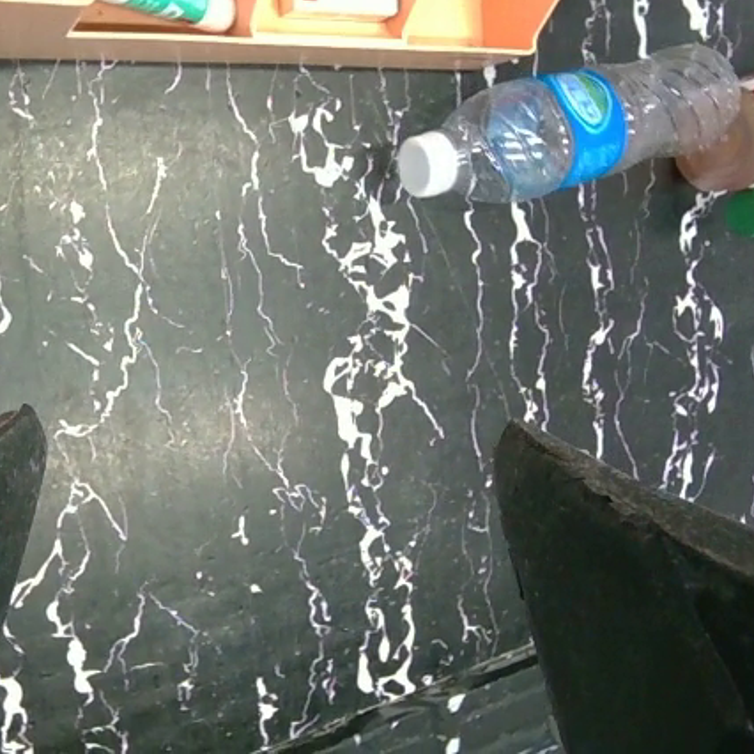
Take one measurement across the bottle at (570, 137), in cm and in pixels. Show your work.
Real size ≈ 5.4 cm
Edge pixels: (557, 75), (580, 182)
Size in pixels = √((580 - 557)² + (182 - 75)²) = 109 px
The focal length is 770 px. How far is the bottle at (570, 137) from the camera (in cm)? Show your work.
Depth = focal length · real size / size in pixels = 770 · 5.4 / 109 = 38.1 cm
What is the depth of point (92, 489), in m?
0.370
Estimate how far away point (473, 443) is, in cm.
46.6
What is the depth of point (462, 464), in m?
0.465
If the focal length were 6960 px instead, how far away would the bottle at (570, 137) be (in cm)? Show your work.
Depth = focal length · real size / size in pixels = 6960 · 5.4 / 109 = 344.8 cm
